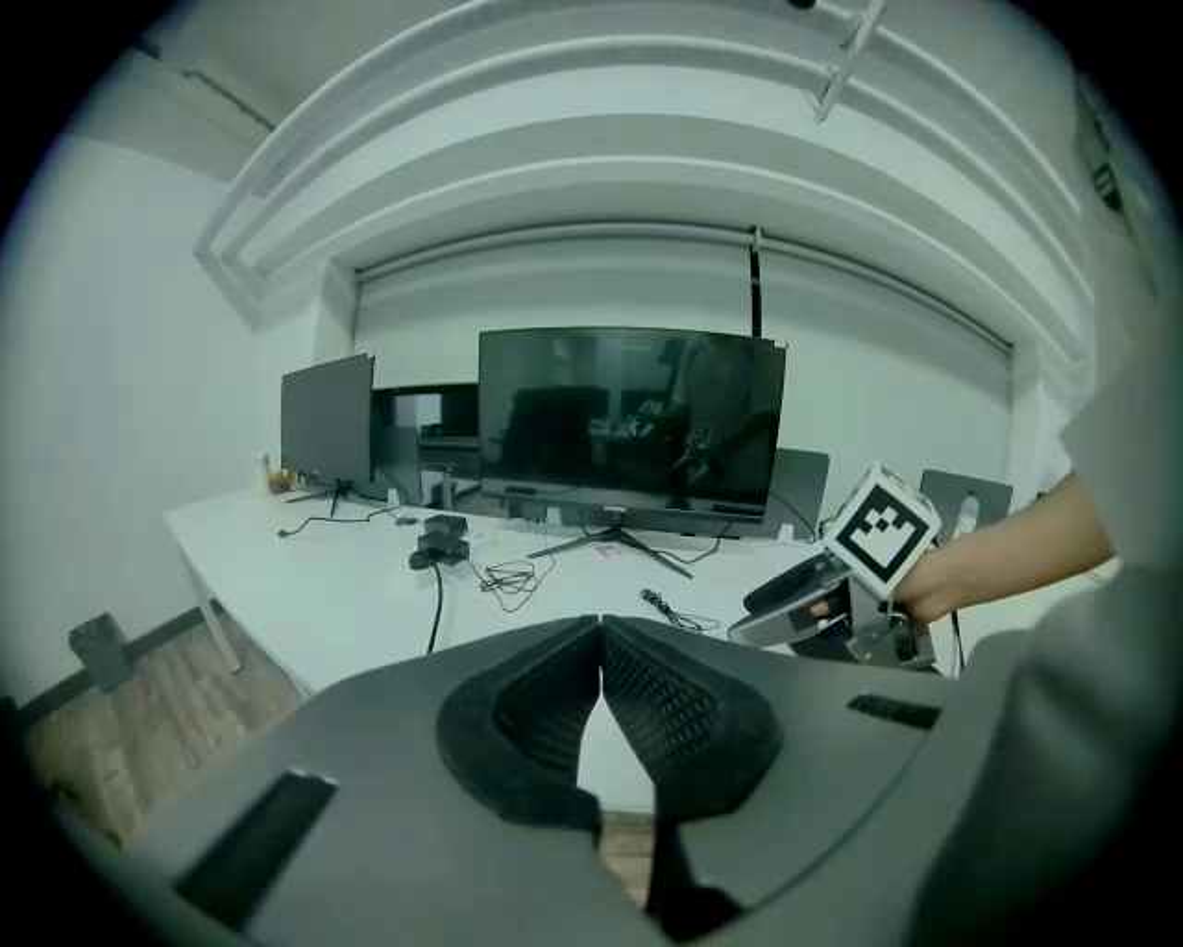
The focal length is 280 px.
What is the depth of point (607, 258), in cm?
85.6
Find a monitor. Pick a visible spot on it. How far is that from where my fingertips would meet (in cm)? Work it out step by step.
Where the fingertips would meet: at (613, 603), depth ~ 11.0 cm
Monitor: at (594, 418), depth ~ 53.9 cm
Ahead = object depth - fingertip depth = 53.9 - 11.0 = 42.9 cm
Right of the fingertips ~ -0.9 cm
Down from the fingertips ~ -16.3 cm
Distance = sqrt(ahead**2 + right**2 + down**2) = sqrt(42.9**2 + (-0.9)**2 + (-16.3)**2) = 45.9 cm
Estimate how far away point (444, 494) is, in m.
1.121
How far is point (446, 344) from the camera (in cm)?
100.0
